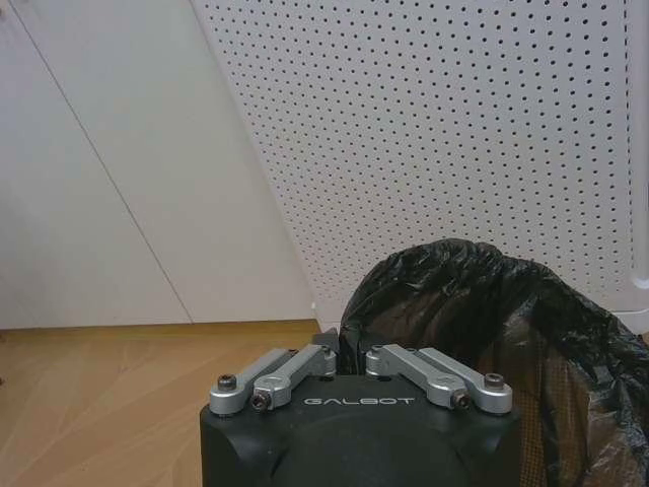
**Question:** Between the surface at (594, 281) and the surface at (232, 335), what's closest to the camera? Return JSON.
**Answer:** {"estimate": "surface at (594, 281)"}

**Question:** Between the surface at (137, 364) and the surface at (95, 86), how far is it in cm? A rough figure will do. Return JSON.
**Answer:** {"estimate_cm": 72}

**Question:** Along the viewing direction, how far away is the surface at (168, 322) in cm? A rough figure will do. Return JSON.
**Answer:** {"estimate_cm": 108}

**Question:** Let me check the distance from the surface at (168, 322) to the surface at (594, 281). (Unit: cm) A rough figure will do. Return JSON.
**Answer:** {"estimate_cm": 97}

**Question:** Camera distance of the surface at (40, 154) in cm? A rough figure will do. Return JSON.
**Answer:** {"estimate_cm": 93}

